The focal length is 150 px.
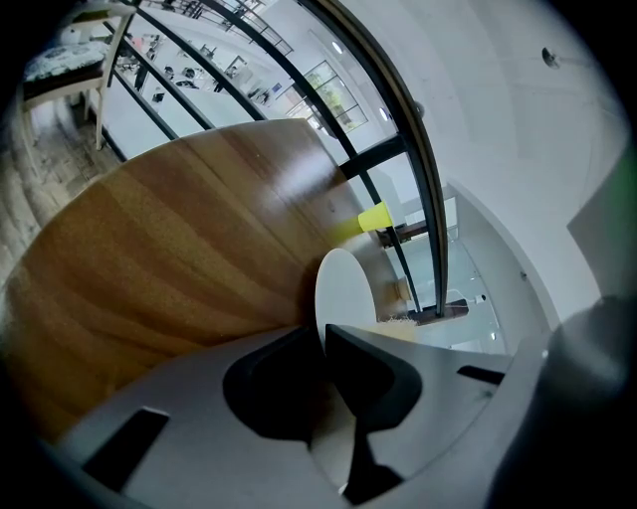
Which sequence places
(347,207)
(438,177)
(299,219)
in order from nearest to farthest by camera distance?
(299,219) < (347,207) < (438,177)

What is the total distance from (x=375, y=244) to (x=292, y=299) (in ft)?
1.252

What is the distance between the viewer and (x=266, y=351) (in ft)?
0.213

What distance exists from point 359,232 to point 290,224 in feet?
0.751

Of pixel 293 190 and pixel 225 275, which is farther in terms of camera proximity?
pixel 293 190

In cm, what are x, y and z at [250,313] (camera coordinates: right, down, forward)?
(-3.8, 3.4, 7.8)

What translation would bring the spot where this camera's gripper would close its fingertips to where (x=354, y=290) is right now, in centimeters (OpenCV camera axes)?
(3.7, -1.0, 6.3)

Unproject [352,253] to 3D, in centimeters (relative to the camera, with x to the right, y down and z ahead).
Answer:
(5.8, -0.2, 24.1)

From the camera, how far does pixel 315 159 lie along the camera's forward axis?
248mm

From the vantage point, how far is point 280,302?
9.8cm

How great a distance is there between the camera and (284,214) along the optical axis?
0.428 ft

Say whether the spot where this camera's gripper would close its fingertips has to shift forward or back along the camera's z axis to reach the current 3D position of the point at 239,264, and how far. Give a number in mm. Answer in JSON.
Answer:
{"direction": "back", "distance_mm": 28}

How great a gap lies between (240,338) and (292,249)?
3.05 inches

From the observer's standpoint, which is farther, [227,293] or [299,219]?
[299,219]

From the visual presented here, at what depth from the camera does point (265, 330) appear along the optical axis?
8.2 cm

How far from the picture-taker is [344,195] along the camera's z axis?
32.7cm

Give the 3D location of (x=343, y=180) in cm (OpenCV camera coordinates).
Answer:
(7.0, -19.5, 37.1)

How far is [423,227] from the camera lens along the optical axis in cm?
206.6

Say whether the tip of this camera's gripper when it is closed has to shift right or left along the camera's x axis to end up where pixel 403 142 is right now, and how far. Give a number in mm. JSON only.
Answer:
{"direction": "right", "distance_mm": 251}

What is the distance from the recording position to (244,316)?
75mm

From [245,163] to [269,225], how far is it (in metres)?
0.057

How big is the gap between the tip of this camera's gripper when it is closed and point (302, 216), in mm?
105

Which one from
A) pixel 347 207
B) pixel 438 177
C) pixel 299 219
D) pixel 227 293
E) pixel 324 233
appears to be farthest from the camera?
pixel 438 177

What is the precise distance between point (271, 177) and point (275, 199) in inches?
0.99

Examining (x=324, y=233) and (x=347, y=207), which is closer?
(x=324, y=233)

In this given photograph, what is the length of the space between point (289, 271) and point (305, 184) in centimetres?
12.4

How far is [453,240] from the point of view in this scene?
10.297 ft
